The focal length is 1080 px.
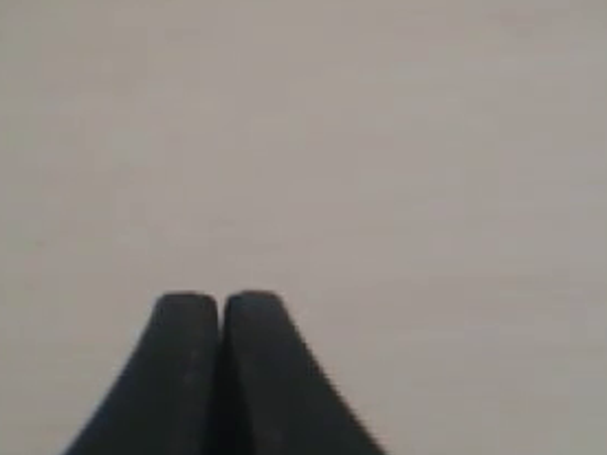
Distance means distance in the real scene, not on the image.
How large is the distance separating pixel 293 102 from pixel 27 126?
14.0 cm

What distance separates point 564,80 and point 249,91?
0.544ft

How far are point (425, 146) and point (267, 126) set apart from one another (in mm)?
80

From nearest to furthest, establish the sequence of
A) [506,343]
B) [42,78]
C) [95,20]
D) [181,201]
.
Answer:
1. [506,343]
2. [181,201]
3. [42,78]
4. [95,20]

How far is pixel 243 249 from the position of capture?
1.551 ft

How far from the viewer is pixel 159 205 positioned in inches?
19.61

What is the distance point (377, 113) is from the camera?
1.829 ft

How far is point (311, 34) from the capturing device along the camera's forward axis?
63.0 cm

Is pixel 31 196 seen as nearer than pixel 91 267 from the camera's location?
No

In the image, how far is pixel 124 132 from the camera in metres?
0.548

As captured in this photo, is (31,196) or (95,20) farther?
(95,20)

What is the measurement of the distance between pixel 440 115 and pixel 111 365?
225 millimetres

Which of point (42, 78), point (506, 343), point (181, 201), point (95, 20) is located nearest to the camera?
point (506, 343)

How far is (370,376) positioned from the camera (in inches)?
16.25

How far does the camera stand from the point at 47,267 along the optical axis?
46.5 cm

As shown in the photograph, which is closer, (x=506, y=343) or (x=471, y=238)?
(x=506, y=343)

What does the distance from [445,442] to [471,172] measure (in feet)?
0.536

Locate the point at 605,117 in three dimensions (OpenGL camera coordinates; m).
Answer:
(0.149, 0.055, -0.551)

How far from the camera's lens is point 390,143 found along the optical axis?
0.535 meters

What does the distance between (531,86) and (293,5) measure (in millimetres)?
164

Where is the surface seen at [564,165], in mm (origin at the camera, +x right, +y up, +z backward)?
(120, 29, -517)

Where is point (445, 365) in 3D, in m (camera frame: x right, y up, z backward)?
(0.051, -0.050, -0.416)

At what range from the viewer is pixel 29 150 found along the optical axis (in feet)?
1.760
